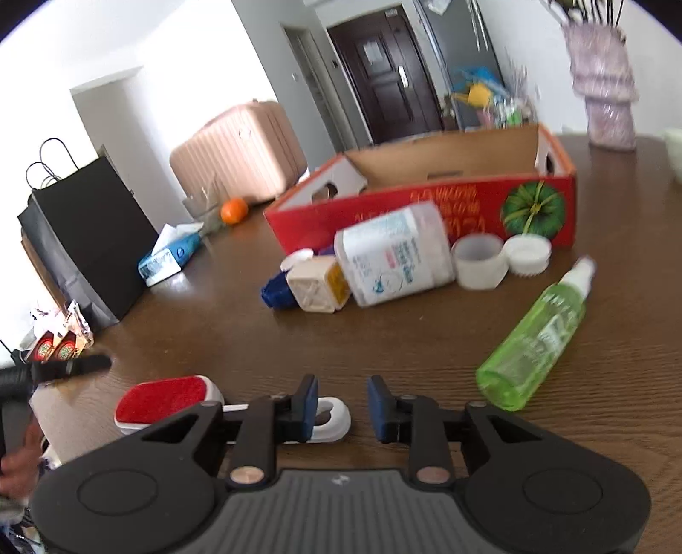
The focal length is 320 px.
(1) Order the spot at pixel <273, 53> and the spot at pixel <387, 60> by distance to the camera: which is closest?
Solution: The spot at pixel <273, 53>
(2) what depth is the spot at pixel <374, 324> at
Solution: 9.8 inches
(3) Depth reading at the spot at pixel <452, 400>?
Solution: 6.8 inches
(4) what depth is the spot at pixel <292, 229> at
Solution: 13.9 inches
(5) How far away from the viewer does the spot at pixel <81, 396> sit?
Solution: 13.8 inches
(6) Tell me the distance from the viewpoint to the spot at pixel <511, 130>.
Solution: 13.9 inches
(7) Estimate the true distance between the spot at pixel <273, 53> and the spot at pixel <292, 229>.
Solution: 124.2 inches
